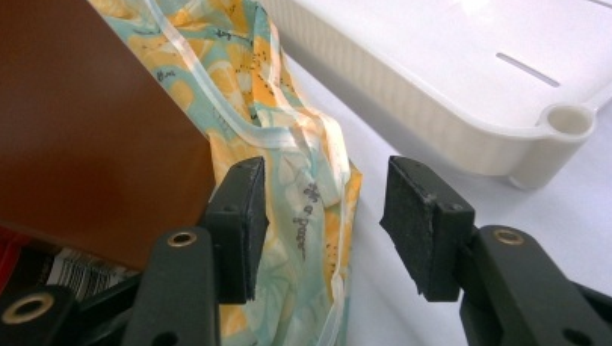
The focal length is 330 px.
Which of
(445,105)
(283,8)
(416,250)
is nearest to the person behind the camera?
(416,250)

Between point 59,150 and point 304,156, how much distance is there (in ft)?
0.239

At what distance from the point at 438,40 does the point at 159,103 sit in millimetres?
164

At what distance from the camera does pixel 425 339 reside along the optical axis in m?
0.122

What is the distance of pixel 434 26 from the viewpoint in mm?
203

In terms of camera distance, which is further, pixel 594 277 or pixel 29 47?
pixel 594 277

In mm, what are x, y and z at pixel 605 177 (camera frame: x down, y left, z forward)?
(2, -127, 138)

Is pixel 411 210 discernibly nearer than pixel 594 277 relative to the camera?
Yes

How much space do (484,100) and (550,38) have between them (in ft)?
0.186

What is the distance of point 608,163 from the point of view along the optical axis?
0.460ft

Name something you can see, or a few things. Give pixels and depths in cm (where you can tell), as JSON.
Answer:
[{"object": "cloth hem", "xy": [304, 180]}, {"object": "brown box", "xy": [77, 129], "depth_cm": 8.7}]

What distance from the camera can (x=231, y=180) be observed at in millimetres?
87

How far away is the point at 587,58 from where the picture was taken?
0.165 m

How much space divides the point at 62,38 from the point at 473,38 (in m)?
0.198

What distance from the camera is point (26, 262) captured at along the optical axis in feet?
0.373

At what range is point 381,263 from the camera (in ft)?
0.461

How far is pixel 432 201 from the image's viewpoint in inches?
2.91

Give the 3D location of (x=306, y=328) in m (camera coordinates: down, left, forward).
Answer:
(0.047, 0.000, 0.099)
